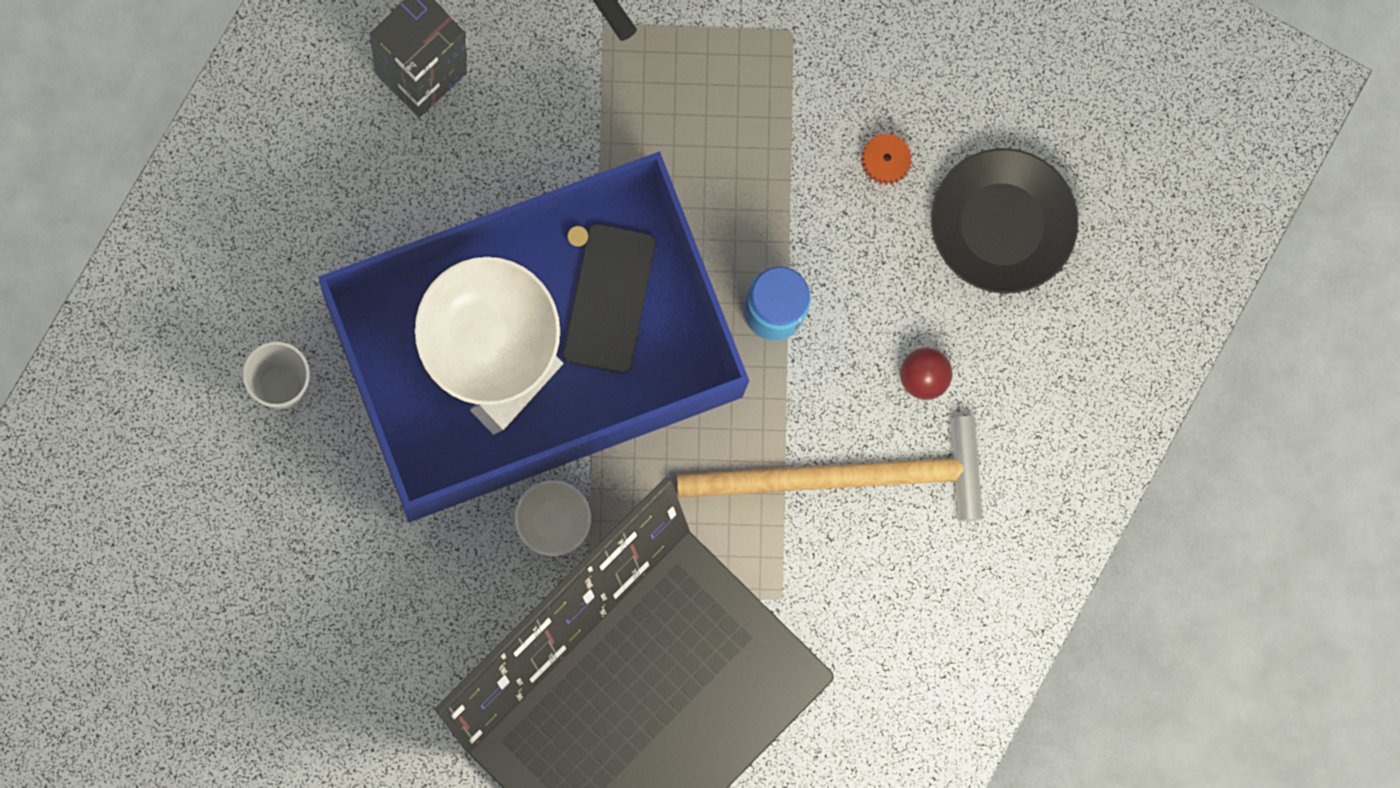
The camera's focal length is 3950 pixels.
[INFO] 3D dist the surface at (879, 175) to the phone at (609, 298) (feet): 1.0
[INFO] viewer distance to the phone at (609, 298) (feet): 13.8
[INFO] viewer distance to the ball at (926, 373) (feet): 13.7
